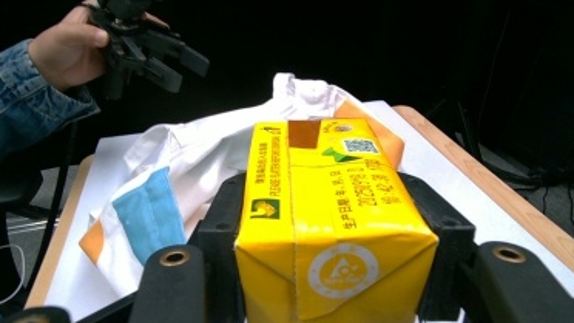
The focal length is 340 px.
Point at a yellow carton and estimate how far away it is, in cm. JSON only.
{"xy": [335, 244], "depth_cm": 6.9}
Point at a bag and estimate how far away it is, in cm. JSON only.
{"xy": [181, 158], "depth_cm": 37.7}
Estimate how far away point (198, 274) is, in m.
0.062
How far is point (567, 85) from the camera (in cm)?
126.5
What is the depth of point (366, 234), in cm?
7.0
